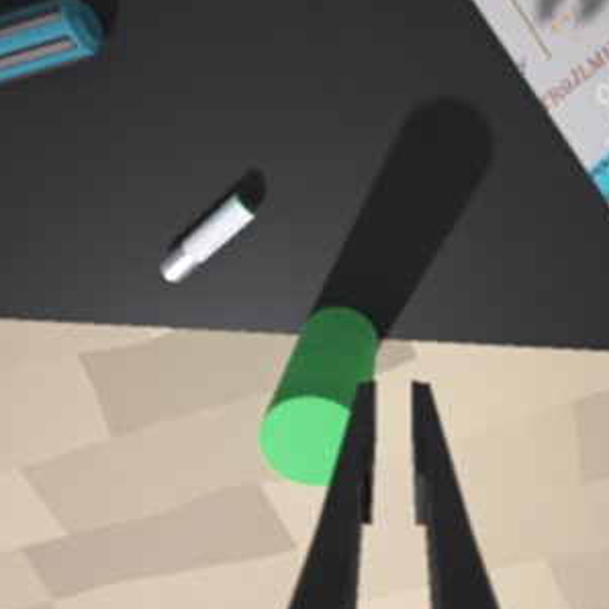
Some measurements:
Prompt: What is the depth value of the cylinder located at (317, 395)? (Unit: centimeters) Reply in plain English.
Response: 14.9cm from the camera.

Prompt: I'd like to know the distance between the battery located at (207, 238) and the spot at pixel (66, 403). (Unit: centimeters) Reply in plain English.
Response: roughly 11.8cm

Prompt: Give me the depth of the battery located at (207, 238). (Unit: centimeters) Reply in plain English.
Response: 20.3cm from the camera.

